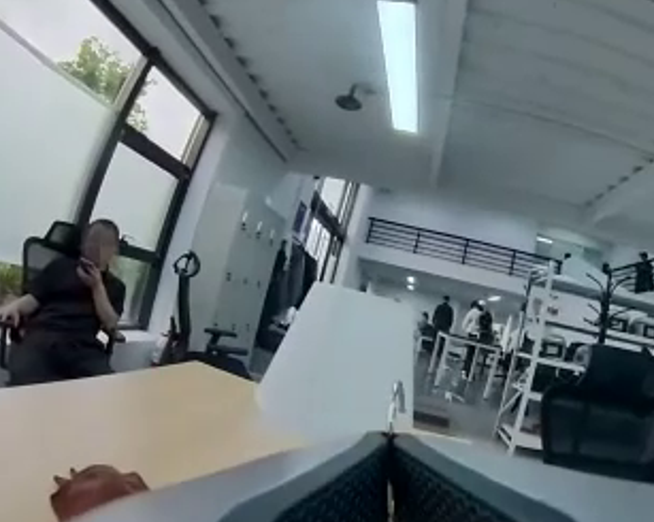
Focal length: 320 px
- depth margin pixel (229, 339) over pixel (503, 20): 1.02 meters
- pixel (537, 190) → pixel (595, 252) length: 2.03 meters
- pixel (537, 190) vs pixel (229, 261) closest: pixel (229, 261)
